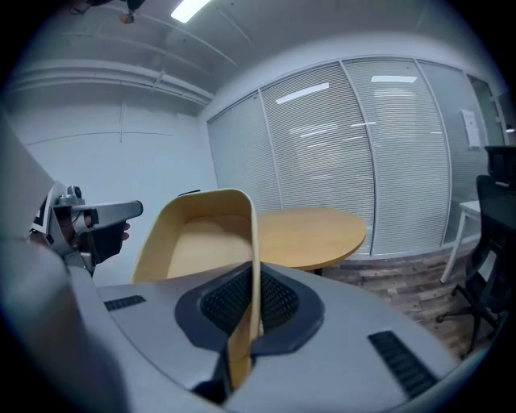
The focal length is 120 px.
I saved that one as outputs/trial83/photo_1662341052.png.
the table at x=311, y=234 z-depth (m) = 0.67
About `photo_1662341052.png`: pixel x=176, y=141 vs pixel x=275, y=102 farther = pixel x=176, y=141
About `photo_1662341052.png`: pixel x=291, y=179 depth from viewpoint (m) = 1.44
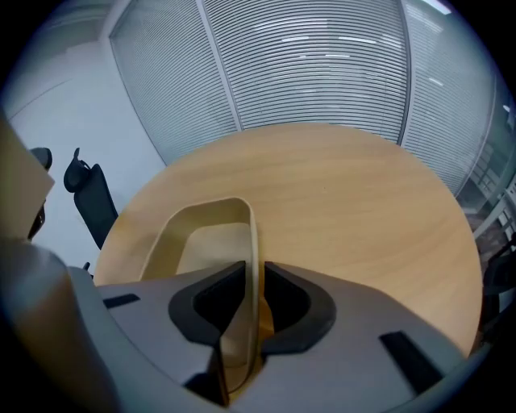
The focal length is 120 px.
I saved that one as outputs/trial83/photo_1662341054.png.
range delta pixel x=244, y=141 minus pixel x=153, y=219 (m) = 0.23
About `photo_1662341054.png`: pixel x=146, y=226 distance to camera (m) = 0.23
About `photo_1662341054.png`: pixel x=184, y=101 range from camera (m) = 0.67
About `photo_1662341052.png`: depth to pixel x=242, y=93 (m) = 1.45
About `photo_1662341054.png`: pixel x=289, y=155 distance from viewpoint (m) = 0.30
